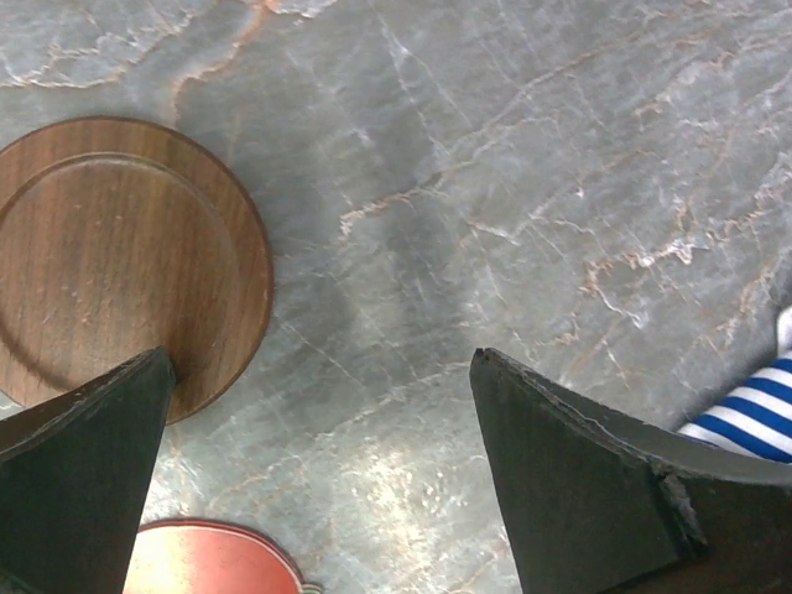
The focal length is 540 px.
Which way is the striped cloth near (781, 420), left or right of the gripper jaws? right
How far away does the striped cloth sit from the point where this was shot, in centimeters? 16.4
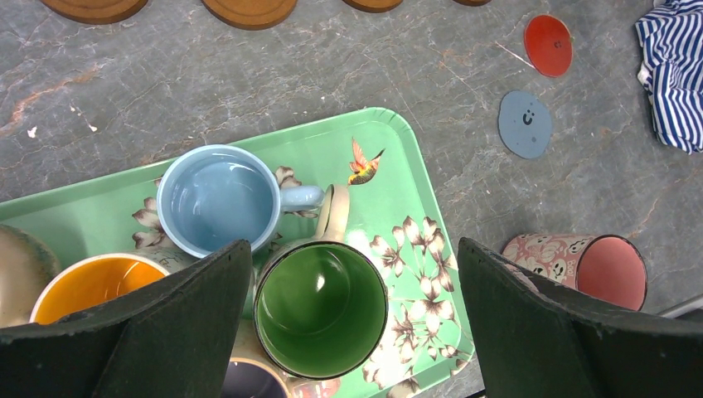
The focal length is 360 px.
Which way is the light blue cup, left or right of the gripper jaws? left
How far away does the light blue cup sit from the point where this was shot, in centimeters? 35.3
